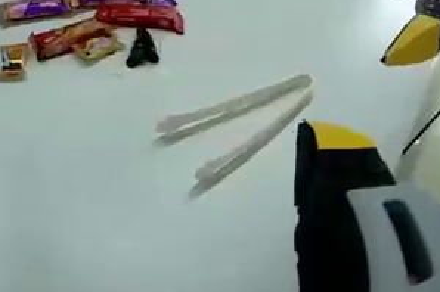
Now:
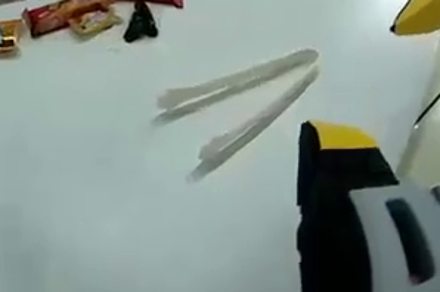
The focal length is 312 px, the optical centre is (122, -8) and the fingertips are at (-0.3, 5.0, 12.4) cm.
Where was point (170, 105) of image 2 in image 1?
[169, 129]
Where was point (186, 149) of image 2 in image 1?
[184, 170]
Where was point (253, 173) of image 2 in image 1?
[247, 191]
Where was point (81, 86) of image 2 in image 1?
[85, 109]
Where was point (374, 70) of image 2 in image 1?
[367, 93]
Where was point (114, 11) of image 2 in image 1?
[117, 37]
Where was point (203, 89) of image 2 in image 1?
[201, 114]
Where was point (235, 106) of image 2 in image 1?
[231, 130]
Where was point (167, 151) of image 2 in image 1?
[166, 171]
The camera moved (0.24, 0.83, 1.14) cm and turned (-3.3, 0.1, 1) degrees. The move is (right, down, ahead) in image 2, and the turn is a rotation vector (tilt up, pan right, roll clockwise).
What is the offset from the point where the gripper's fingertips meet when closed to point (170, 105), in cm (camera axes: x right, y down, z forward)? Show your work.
Match in image 1: (169, 129)
Lens distortion: too large to triangulate
Depth ~ 18.8 cm
Right of the camera ~ 3.0 cm
Down from the camera ~ 7.2 cm
From the fingertips = (right, down, depth) - fingertips = (3.0, 7.2, 18.8) - (-0.3, 5.0, 12.4) = (3.3, 2.2, 6.4) cm
Between the fingers? no
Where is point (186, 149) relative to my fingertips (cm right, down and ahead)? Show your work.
Match in image 1: (184, 170)
Lens distortion: too large to triangulate
Depth ~ 16.0 cm
Right of the camera ~ 3.7 cm
Down from the camera ~ 9.0 cm
From the fingertips = (right, down, depth) - fingertips = (3.7, 9.0, 16.0) - (-0.3, 5.0, 12.4) = (4.0, 4.0, 3.6) cm
Between the fingers? no
